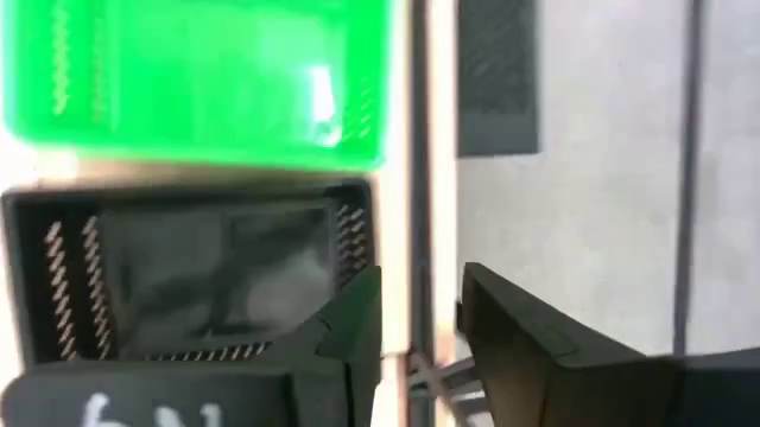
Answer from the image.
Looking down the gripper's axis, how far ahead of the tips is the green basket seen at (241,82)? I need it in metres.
0.184 m.

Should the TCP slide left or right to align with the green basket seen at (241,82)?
Left.

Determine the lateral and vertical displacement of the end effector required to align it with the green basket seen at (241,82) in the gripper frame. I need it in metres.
Left 0.108 m / up 0.049 m.

